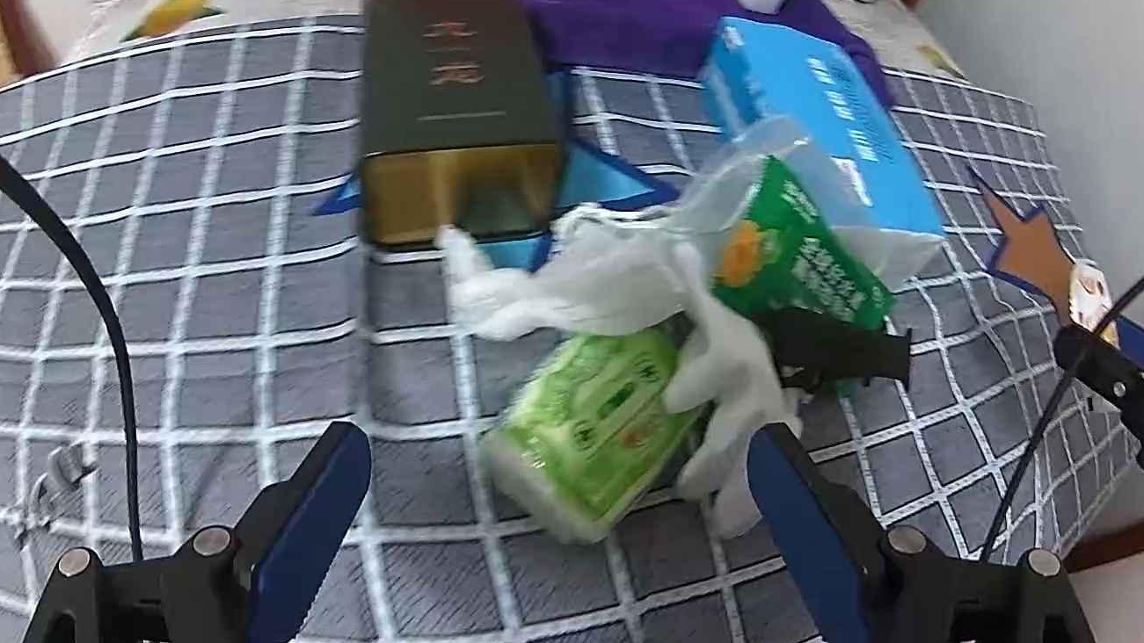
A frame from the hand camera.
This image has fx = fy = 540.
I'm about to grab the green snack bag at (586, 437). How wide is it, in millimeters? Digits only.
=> 77
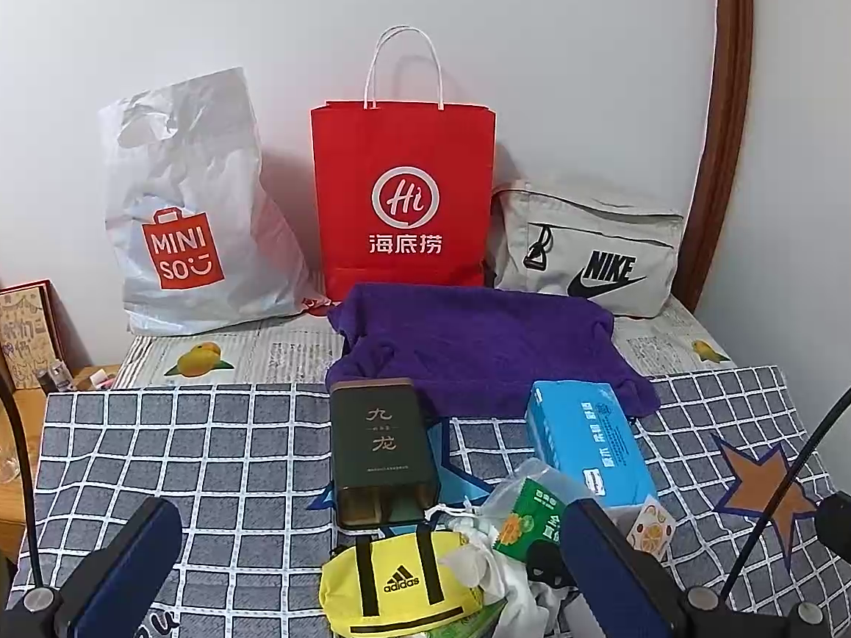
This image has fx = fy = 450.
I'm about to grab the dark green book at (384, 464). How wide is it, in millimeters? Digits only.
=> 78
